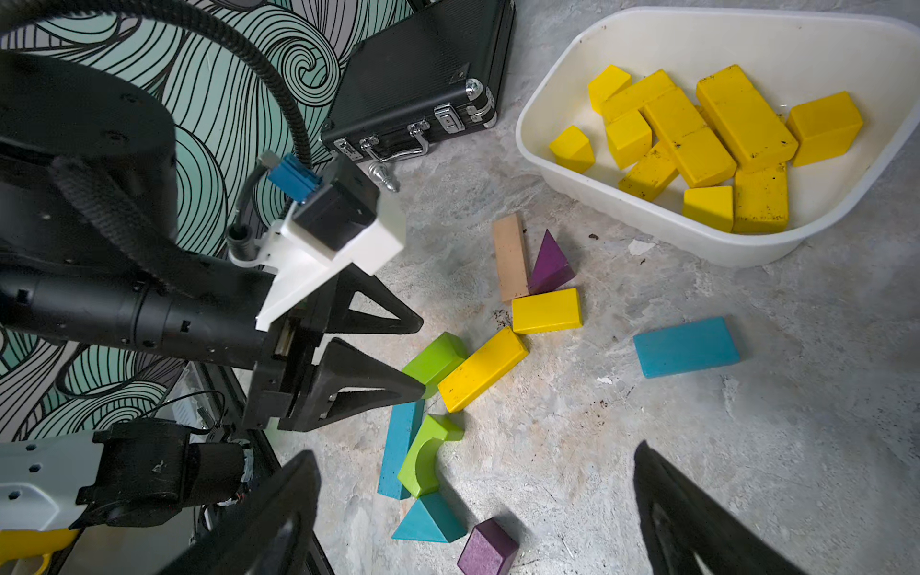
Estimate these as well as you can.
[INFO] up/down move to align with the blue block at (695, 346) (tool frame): Down 52 millimetres.
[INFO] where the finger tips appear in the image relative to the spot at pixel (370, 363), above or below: Below.
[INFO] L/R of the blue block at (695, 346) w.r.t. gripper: Right.
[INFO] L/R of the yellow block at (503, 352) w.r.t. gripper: Right.
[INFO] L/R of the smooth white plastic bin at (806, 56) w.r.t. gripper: Right.
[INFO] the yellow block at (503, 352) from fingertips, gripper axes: Right 31 millimetres, down 96 millimetres, forward 176 millimetres.
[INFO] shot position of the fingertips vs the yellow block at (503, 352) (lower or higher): Lower.
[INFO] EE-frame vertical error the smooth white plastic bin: Up 121 millimetres.
